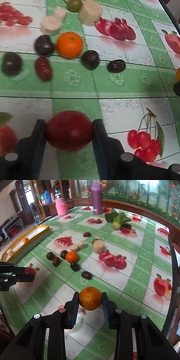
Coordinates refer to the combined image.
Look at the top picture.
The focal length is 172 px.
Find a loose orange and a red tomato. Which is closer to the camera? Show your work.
Loose orange: pixel (70, 44), depth ≈ 20.6 cm
Red tomato: pixel (68, 130), depth ≈ 10.2 cm
Comparison: 10.2 < 20.6
Closer to the camera: red tomato
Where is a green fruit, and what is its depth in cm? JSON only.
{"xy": [74, 4], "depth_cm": 26.2}
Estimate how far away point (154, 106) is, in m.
0.231
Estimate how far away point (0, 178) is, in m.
0.061
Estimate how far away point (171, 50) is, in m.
0.323
